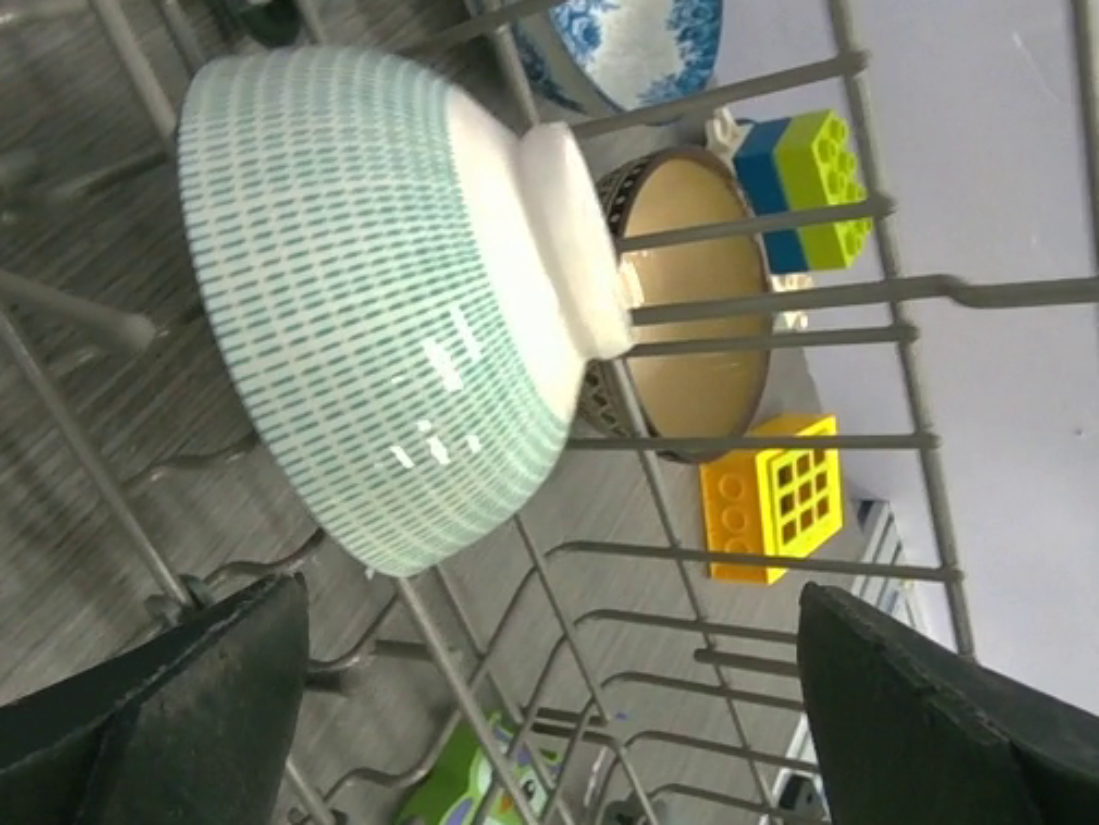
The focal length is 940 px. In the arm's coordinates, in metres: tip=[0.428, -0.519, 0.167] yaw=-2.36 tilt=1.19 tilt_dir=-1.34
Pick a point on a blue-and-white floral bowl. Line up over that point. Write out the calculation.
Blue-and-white floral bowl: pixel (621, 51)
Where the gripper would land: (128, 558)
Gap right in the image ≈ 0.167 m
Gap up in the image ≈ 0.182 m
Image right, in the arm's axes = (cos(yaw), sin(yaw)) = (cos(-2.36), sin(-2.36)) = (-0.710, -0.704)
Image up, in the arm's axes = (-sin(yaw), cos(yaw)) = (0.704, -0.710)
Move = gap right × image right + gap up × image up = 0.167 × (-0.710, -0.704) + 0.182 × (0.704, -0.710) = (0.010, -0.247) m
New position = tip + move = (0.428, -0.519) + (0.010, -0.247) = (0.438, -0.766) m
Length of the move = √(0.010² + (-0.247)²) = 0.247 m
Lined up before the move (within 0.02 m)? 0.247 ≥ 0.02, so no
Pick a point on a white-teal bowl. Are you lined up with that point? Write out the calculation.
White-teal bowl: pixel (401, 253)
Where the gripper would land: (128, 558)
Gap right in the image ≈ -0.014 m, ignoring height (the point only appears right of the landing spot because of the viewpoint)
Gap up in the image ≈ 0.053 m
Image right, in the arm's axes = (cos(yaw), sin(yaw)) = (cos(-2.36), sin(-2.36)) = (-0.710, -0.704)
Image up, in the arm's axes = (-sin(yaw), cos(yaw)) = (0.704, -0.710)
Move = gap right × image right + gap up × image up = -0.014 × (-0.710, -0.704) + 0.053 × (0.704, -0.710) = (0.047, -0.028) m
New position = tip + move = (0.428, -0.519) + (0.047, -0.028) = (0.475, -0.547) m
Length of the move = √(0.047² + (-0.028)²) = 0.055 m
Lined up (within 0.02 m)? 0.055 ≥ 0.02, so no
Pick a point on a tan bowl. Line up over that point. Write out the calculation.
Tan bowl: pixel (671, 192)
Where the gripper would land: (128, 558)
Gap right in the image ≈ 0.164 m
Gap up in the image ≈ 0.123 m
Image right, in the arm's axes = (cos(yaw), sin(yaw)) = (cos(-2.36), sin(-2.36)) = (-0.710, -0.704)
Image up, in the arm's axes = (-sin(yaw), cos(yaw)) = (0.704, -0.710)
Move = gap right × image right + gap up × image up = 0.164 × (-0.710, -0.704) + 0.123 × (0.704, -0.710) = (-0.030, -0.203) m
New position = tip + move = (0.428, -0.519) + (-0.030, -0.203) = (0.398, -0.722) m
Length of the move = √((-0.030)² + (-0.203)²) = 0.205 m
Lined up before the move (within 0.02 m)? 0.205 ≥ 0.02, so no
